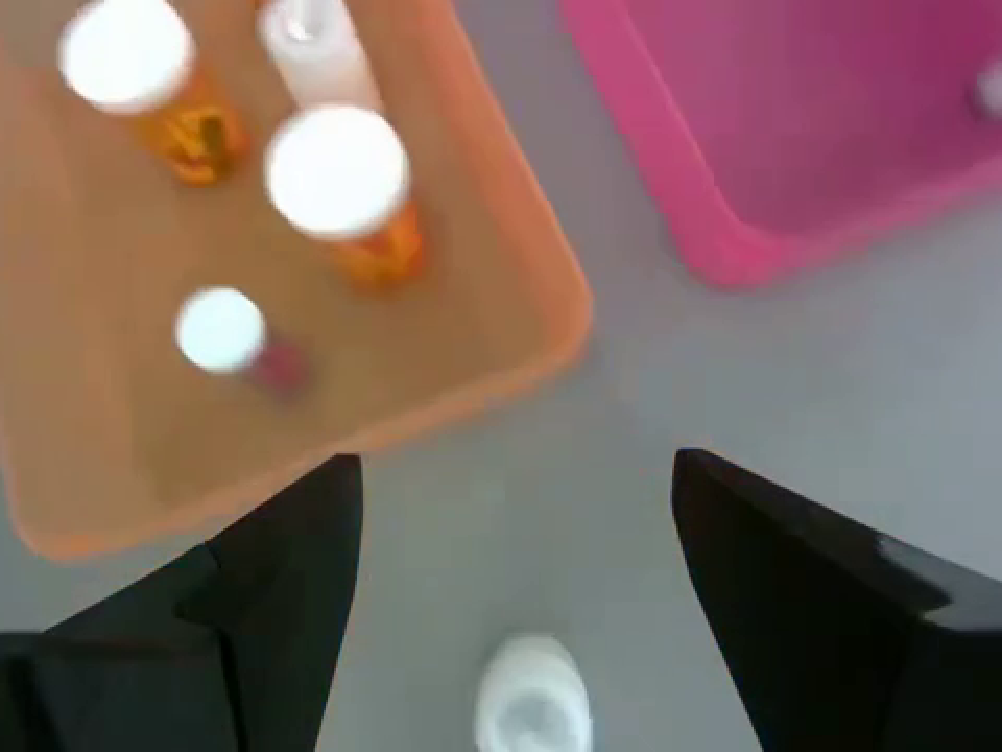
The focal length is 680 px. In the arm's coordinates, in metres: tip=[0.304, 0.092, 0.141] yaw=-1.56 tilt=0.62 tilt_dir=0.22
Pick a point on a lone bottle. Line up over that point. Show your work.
Lone bottle: at (533, 700)
Spot straight below the gripper: (555, 515)
Error right in the image ≈ -0.006 m
Error up in the image ≈ -0.053 m
Image right, in the arm's axes = (cos(yaw), sin(yaw)) = (cos(-1.56), sin(-1.56)) = (0.011, -1.000)
Image up, in the arm's axes = (-sin(yaw), cos(yaw)) = (1.000, 0.011)
Move = error right × image right + error up × image up = -0.006 × (0.011, -1.000) + (-0.053) × (1.000, 0.011) = (-0.053, 0.005) m
Target = tip + move = (0.304, 0.092) + (-0.053, 0.005) = (0.251, 0.097) m
Length of the move = √((-0.053)² + 0.005²) = 0.053 m
Lined up before the move (within 0.02 m)? 0.053 ≥ 0.02, so no
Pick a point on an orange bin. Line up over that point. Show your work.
Orange bin: at (493, 377)
Spot straight below the gripper: (555, 515)
Error right in the image ≈ -0.021 m
Error up in the image ≈ 0.052 m
Image right, in the arm's axes = (cos(yaw), sin(yaw)) = (cos(-1.56), sin(-1.56)) = (0.011, -1.000)
Image up, in the arm's axes = (-sin(yaw), cos(yaw)) = (1.000, 0.011)
Move = error right × image right + error up × image up = -0.021 × (0.011, -1.000) + 0.052 × (1.000, 0.011) = (0.052, 0.022) m
Target = tip + move = (0.304, 0.092) + (0.052, 0.022) = (0.356, 0.114) m
Length of the move = √(0.052² + 0.022²) = 0.056 m
Lined up before the move (within 0.02 m)? 0.056 ≥ 0.02, so no
